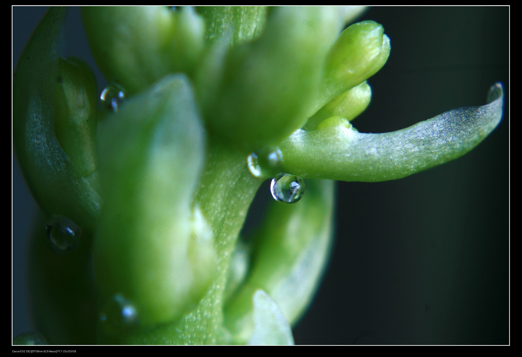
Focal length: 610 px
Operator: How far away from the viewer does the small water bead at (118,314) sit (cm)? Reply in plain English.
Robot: The estimated depth of the small water bead at (118,314) from the camera is 2.5 cm.
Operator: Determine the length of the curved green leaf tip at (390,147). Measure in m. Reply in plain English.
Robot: The object referred to as the curved green leaf tip at (390,147) is roughly 0.010 m long.
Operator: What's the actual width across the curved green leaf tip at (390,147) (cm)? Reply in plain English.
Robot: The curved green leaf tip at (390,147) has a width of 0.2 cm.
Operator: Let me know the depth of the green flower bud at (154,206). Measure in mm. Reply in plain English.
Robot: The green flower bud at (154,206) appears at a camera distance of 24 mm.
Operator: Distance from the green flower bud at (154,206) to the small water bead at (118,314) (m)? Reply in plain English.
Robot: The distance from the small water bead at (118,314) to the green flower bud at (154,206) is 0.005 m.
